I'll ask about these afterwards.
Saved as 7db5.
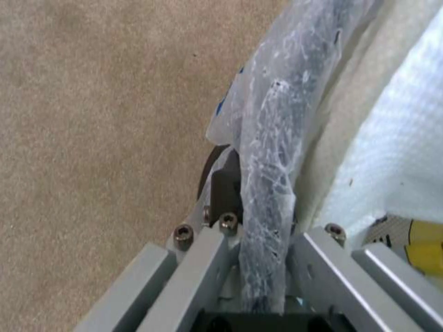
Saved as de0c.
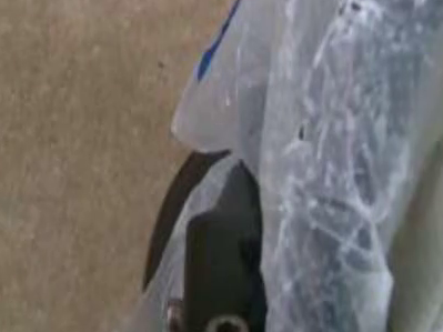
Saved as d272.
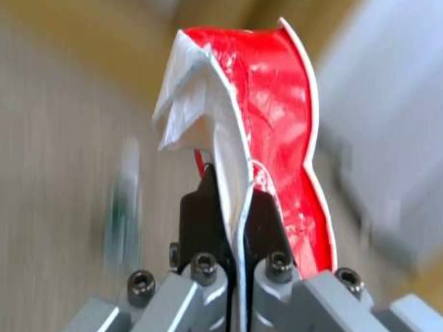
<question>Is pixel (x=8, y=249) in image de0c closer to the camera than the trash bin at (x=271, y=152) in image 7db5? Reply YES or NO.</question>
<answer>NO</answer>
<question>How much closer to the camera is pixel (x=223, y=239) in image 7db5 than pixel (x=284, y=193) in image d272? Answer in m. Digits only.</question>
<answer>0.050</answer>
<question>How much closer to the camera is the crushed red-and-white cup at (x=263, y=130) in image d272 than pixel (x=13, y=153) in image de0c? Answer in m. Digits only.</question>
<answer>0.266</answer>
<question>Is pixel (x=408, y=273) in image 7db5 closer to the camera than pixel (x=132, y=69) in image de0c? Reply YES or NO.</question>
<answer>YES</answer>
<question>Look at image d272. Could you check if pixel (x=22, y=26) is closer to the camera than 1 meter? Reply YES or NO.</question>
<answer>YES</answer>
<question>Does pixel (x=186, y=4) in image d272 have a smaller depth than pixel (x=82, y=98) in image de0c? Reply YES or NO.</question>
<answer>NO</answer>
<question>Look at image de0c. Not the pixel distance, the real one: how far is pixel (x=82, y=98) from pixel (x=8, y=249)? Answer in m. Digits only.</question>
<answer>0.106</answer>
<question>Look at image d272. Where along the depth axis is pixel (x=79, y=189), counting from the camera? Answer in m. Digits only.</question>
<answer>0.456</answer>
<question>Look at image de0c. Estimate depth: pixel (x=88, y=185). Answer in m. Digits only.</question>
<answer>0.411</answer>
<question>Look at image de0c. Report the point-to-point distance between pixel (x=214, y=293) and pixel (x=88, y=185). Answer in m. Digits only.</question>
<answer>0.316</answer>
